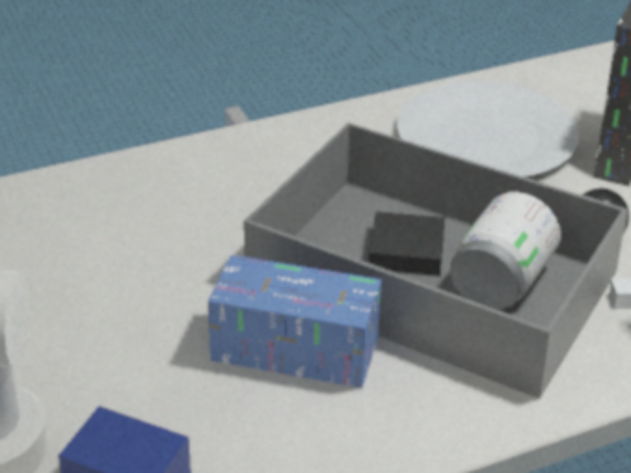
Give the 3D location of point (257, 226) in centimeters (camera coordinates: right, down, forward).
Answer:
(-5.3, -1.0, 116.2)

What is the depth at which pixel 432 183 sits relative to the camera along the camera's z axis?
1286mm

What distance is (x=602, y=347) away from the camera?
114.8 centimetres

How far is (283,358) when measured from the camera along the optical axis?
3.624ft

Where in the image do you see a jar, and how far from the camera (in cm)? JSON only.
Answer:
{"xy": [505, 250], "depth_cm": 114.0}

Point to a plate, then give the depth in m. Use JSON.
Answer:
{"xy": [492, 125], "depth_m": 1.435}

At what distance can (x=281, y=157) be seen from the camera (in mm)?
1387

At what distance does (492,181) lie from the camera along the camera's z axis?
4.089 feet

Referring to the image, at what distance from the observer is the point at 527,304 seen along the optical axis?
3.901 ft

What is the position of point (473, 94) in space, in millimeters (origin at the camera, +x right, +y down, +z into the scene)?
(187, -167, 1477)

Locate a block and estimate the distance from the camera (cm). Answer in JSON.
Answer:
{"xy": [125, 468], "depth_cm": 96.8}

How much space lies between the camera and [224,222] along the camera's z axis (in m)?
1.29

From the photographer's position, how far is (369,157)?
4.303ft
